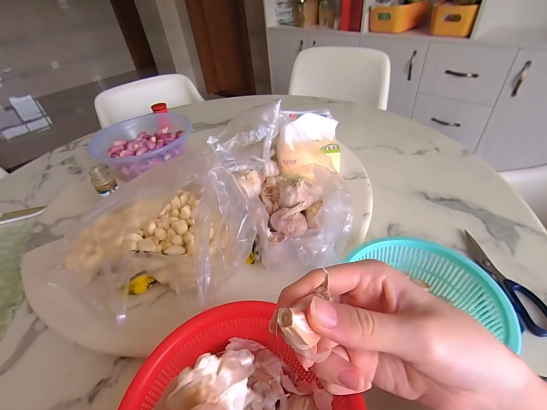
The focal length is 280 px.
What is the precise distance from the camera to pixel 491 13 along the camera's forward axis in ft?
3.706

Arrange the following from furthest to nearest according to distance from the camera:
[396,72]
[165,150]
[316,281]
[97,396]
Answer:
[396,72], [165,150], [97,396], [316,281]

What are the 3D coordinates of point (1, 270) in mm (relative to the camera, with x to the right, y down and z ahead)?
(-496, 119, 502)

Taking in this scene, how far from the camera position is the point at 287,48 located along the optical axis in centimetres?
191.2

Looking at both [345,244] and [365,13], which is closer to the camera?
[345,244]

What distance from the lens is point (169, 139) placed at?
2.138 ft

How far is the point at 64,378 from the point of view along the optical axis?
35.4 cm

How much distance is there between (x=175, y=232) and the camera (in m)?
0.451

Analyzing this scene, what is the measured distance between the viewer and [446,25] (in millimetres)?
1269

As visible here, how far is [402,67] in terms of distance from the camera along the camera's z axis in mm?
1485

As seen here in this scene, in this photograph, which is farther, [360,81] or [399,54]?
[399,54]

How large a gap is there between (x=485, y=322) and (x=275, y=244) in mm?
277

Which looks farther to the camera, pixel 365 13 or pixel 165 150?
pixel 365 13

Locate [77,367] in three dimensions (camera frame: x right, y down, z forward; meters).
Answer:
(-0.258, 0.214, 0.361)

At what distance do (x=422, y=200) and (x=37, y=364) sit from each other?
690 millimetres

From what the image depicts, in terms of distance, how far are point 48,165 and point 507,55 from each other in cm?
177.2

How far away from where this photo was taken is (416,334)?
121 millimetres

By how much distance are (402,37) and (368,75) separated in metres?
0.509

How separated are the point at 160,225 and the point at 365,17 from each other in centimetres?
161.5

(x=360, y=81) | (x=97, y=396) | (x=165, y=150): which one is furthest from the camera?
(x=360, y=81)

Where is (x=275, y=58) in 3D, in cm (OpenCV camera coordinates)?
(1.2, -108.9, 204.2)

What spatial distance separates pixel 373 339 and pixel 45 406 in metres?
0.431

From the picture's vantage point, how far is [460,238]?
0.477 meters
